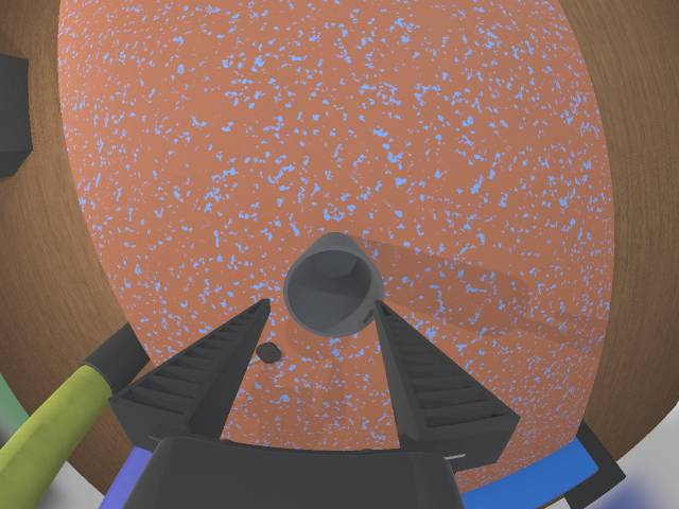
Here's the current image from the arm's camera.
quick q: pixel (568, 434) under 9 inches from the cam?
No.

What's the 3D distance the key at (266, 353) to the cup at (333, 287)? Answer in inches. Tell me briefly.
It's about 5.0 inches.

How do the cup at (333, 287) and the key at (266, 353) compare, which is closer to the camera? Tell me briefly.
The cup is in front.

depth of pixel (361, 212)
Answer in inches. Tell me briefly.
10.7 inches, roughly.

